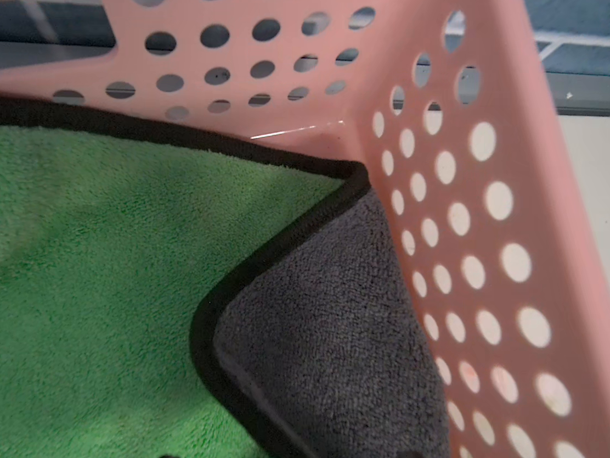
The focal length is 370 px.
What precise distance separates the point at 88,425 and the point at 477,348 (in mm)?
129

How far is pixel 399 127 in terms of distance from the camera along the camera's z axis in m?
0.133

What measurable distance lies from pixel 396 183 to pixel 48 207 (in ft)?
0.411

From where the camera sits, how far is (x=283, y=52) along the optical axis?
120 mm

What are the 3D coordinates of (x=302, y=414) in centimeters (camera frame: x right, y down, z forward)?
(-0.1, 6.3, 13.1)

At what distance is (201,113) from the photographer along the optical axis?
139 mm

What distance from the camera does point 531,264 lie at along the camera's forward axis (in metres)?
0.090

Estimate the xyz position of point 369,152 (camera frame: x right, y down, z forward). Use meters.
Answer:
(0.026, -0.029, 0.155)

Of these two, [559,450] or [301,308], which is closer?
[559,450]

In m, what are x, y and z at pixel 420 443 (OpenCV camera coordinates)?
(0.043, 0.075, 0.138)

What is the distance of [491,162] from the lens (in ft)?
0.318

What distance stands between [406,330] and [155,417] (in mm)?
97

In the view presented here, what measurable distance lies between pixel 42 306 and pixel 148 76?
81 millimetres

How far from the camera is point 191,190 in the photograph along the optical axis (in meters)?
0.140

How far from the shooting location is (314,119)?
156 millimetres

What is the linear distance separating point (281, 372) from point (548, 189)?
98 millimetres

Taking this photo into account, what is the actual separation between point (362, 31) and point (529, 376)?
0.345ft

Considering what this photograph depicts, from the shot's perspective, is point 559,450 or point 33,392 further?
point 33,392

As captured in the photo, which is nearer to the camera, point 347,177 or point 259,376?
point 259,376

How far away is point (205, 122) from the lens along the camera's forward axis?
0.144m

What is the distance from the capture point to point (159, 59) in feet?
0.368
